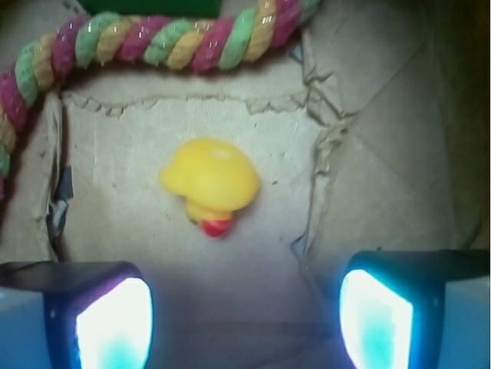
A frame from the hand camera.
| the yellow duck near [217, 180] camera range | 3 in |
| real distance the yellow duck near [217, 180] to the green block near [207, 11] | 3 in |
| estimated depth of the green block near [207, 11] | 4 in |
